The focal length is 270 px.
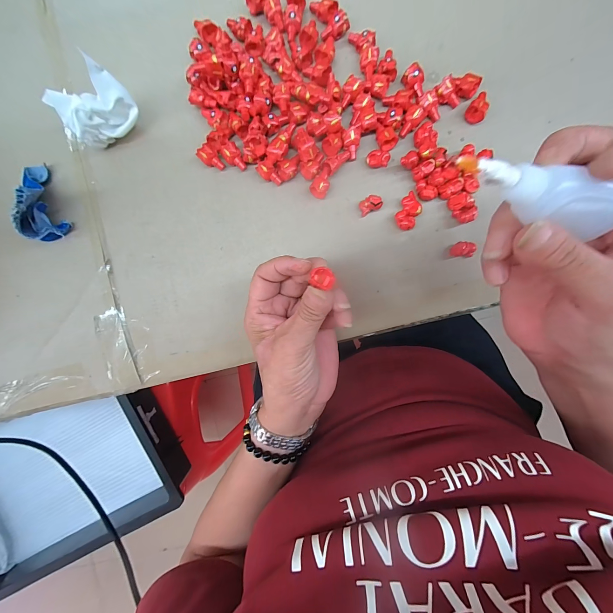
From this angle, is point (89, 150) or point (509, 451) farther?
point (89, 150)

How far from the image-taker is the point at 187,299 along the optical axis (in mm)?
269

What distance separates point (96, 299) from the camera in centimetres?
26.8

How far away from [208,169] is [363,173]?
5.75 inches

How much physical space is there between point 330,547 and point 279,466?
3.69 inches

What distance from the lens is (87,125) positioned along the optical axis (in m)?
0.24

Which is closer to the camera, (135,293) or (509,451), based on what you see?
(509,451)

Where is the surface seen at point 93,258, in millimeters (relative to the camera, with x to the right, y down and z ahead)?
(-208, -47, 269)

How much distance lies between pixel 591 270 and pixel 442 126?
19.2cm

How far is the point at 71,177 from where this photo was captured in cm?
27.4

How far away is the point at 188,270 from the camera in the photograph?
0.27 m

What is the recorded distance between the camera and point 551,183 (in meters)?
0.12

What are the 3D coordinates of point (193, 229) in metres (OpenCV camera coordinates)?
(-0.109, -0.074, 0.266)

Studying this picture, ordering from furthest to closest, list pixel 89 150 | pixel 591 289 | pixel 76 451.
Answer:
pixel 76 451
pixel 89 150
pixel 591 289

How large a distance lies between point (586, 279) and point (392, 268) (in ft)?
0.46

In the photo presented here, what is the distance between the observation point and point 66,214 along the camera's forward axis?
0.27 metres

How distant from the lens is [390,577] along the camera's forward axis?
15.2cm

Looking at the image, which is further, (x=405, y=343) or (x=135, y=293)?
(x=405, y=343)

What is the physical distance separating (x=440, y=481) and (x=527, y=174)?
18.3cm

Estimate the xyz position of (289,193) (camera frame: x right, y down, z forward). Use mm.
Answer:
(-16, -108, 262)

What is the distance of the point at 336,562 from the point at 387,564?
1.13 inches

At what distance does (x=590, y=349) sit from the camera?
5.78 inches

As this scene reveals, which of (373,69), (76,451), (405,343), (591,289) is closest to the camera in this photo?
(591,289)
